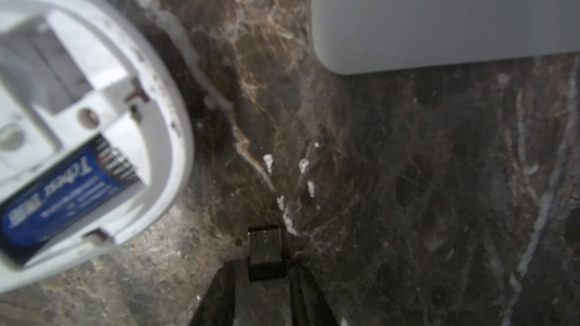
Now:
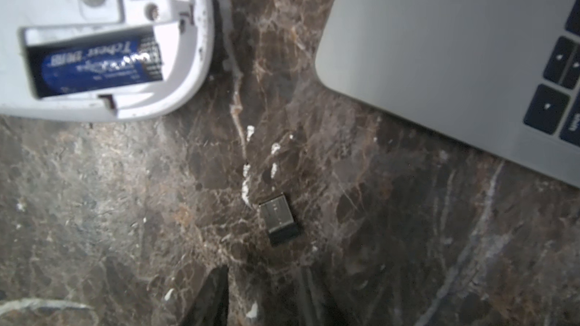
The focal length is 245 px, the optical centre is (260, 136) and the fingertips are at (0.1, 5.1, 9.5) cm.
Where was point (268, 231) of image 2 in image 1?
[330, 249]
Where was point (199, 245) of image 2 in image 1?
[263, 295]
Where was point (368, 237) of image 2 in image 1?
[440, 206]
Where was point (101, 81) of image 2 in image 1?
[77, 213]
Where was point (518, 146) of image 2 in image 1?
out of view
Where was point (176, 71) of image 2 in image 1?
[156, 167]
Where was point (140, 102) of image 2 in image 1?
[134, 217]
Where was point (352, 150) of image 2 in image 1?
[392, 125]
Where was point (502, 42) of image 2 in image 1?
out of view
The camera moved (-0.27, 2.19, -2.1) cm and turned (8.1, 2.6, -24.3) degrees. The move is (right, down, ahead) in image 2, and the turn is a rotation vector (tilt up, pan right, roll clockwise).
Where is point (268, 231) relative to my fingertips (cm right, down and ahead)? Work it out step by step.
Match in image 1: (330, 249)
Lens distortion: small
Corrected for the turn = (330, 249) rotated by (-8.1, -2.6, 24.3) degrees = (260, 311)
Shift in y = 311 - 231 = 80 px
Pixels from centre = 311 - 136 = 175 px
Depth = (focal length * move down - pixels from centre * move ahead) / shift = (245 * 2.19 - 175 * (-2.1)) / 80 = (536.55 - (-367.5)) / 80 = 904.05 / 80 = 11.3 cm
Right of the camera: about 0.4 cm
Down from the camera: about 4.0 cm
Offset = (right, down, depth) - fingertips = (0.4, 4.0, 11.3) - (0.1, 5.1, 9.5) = (0.3, -1.1, 1.8) cm
Between the fingers? no
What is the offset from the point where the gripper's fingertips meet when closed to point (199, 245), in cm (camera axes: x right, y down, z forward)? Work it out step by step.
Match in image 1: (263, 295)
Lens distortion: small
Corrected for the turn = (263, 295) rotated by (-8.1, -2.6, 24.3) degrees = (171, 333)
Shift in y = 333 - 245 = 88 px
Pixels from centre = 333 - 136 = 197 px
Depth = (focal length * move down - pixels from centre * move ahead) / shift = (245 * 2.19 - 197 * (-2.1)) / 88 = (536.55 - (-413.7)) / 88 = 950.25 / 88 = 10.8 cm
Right of the camera: about -2.7 cm
Down from the camera: about 4.5 cm
Offset = (right, down, depth) - fingertips = (-2.7, 4.5, 10.8) - (0.1, 5.1, 9.5) = (-2.8, -0.6, 1.3) cm
Between the fingers? maybe
